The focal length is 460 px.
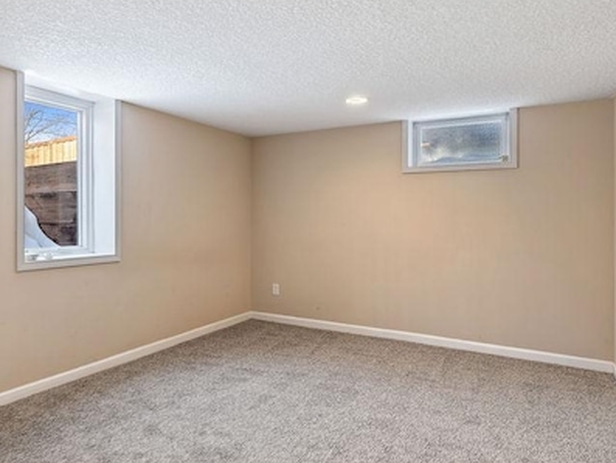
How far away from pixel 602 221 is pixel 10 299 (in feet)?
14.0

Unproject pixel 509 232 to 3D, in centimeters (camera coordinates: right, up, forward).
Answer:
(165, 0, 414)

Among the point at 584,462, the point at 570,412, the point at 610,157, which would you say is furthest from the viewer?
the point at 610,157

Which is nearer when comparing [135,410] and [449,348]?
[135,410]

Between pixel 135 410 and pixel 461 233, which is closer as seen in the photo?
pixel 135 410

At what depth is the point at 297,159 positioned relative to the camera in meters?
4.96

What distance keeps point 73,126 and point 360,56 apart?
2259mm

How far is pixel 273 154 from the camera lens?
5.08 m

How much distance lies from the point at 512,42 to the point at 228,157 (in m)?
2.94

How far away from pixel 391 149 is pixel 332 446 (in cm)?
289

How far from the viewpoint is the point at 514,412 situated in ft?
9.72

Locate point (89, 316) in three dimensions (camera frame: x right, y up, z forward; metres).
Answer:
(-1.63, -0.63, 3.27)

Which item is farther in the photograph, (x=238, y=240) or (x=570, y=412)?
(x=238, y=240)

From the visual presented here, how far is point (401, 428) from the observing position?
8.78ft

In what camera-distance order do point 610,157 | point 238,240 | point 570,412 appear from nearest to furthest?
1. point 570,412
2. point 610,157
3. point 238,240

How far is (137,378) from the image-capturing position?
3226 mm

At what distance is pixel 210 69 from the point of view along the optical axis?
280cm

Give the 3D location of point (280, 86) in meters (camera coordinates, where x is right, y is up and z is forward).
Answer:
(-0.21, 1.01, 3.23)

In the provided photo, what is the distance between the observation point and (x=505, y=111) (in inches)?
163

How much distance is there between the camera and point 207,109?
3.84m

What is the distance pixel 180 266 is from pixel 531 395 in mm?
2875

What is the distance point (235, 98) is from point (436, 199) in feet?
6.71

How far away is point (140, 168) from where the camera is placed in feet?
12.2
